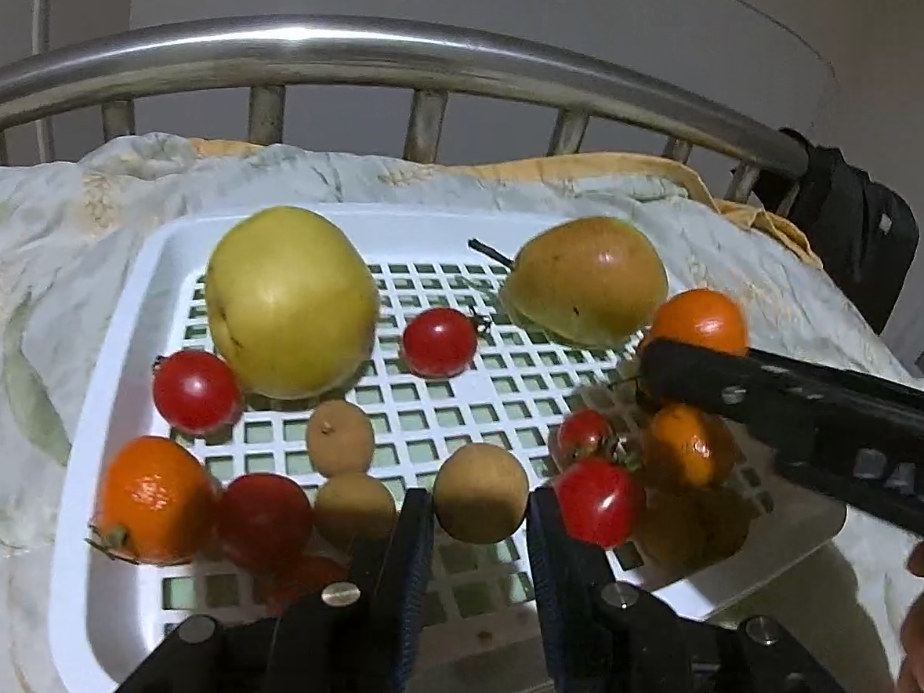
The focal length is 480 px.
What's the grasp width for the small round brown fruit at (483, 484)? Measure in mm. 24
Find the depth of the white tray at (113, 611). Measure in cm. 9.7
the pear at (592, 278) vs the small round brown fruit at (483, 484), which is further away pear
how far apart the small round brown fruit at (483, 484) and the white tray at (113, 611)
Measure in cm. 11.5
